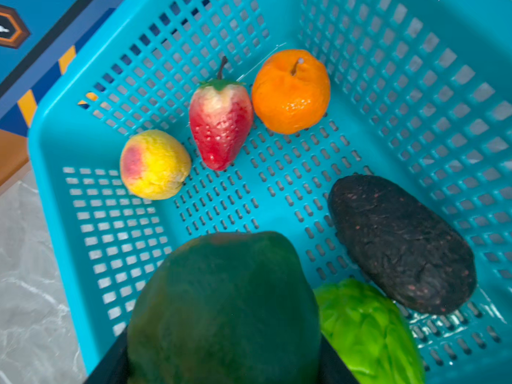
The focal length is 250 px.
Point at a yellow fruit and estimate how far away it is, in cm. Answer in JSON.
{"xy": [154, 162], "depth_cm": 21.6}
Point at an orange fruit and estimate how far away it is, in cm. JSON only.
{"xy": [291, 92], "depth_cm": 18.4}
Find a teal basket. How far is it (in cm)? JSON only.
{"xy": [454, 111], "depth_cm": 12.7}
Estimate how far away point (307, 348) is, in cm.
7.0
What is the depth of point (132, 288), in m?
0.19
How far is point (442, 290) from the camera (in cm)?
13.1
